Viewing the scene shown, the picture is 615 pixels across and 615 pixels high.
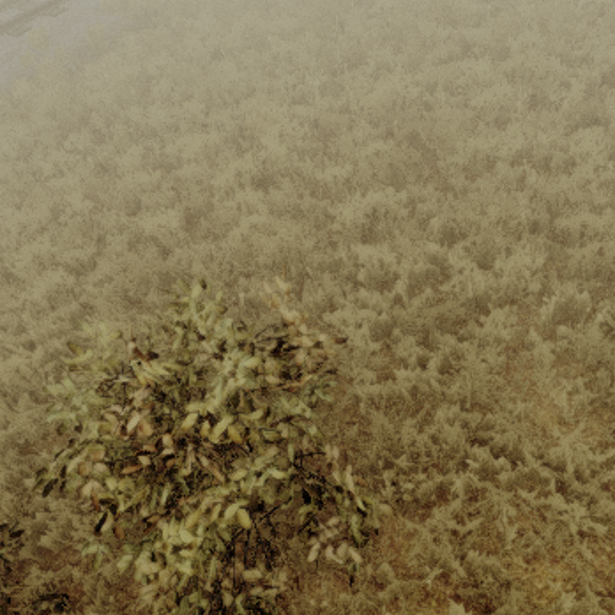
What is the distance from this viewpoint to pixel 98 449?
3316 mm

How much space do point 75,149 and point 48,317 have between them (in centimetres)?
415

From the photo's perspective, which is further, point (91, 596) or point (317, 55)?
point (317, 55)

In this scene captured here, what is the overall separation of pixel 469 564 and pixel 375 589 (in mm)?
761

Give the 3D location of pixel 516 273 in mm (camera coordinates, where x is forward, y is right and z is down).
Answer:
(5989, 2226, -354)

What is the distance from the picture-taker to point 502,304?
5960mm

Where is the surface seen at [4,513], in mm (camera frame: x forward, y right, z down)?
(4997, -2696, 1843)

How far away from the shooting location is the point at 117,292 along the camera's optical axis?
7.17 meters

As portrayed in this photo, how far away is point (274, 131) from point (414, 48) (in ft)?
10.1

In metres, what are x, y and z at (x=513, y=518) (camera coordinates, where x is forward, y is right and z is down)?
(4.11, 1.53, 1.57)

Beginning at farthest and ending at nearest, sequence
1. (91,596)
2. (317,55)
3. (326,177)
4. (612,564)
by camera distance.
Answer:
(317,55) → (326,177) → (91,596) → (612,564)

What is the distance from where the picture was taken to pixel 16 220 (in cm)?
822

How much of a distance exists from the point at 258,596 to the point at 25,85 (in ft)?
36.3

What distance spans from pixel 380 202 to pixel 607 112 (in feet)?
11.1

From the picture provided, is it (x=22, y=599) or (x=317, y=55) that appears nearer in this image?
(x=22, y=599)

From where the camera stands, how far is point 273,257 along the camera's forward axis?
653 centimetres

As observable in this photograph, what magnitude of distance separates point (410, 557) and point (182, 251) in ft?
15.1

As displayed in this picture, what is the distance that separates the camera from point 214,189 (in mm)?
8086

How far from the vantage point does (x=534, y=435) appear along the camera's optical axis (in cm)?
491

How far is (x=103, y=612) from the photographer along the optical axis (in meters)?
4.49

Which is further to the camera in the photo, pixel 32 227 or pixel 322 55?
pixel 322 55

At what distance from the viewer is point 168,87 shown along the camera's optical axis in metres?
10.3

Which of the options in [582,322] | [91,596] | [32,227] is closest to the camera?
[91,596]
